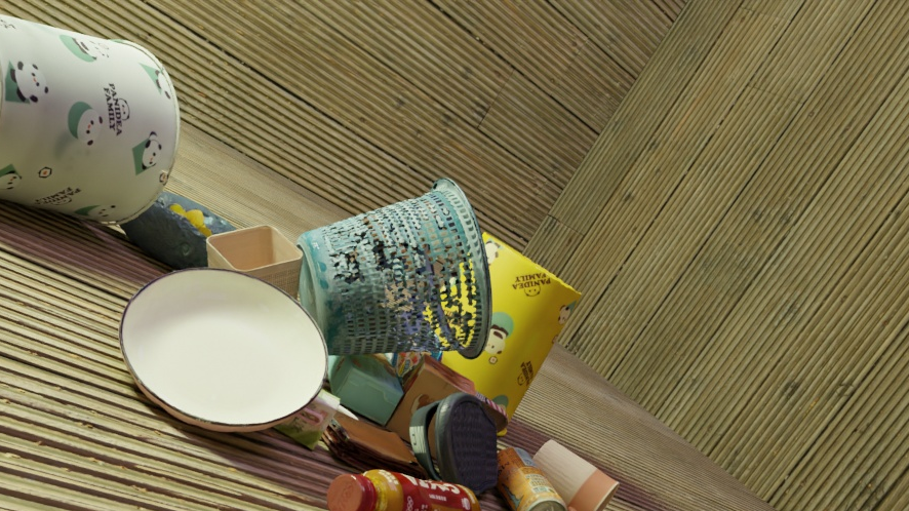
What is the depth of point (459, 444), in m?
1.016
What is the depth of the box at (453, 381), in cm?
129.4
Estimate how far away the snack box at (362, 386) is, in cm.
121.1
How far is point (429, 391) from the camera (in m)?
1.149
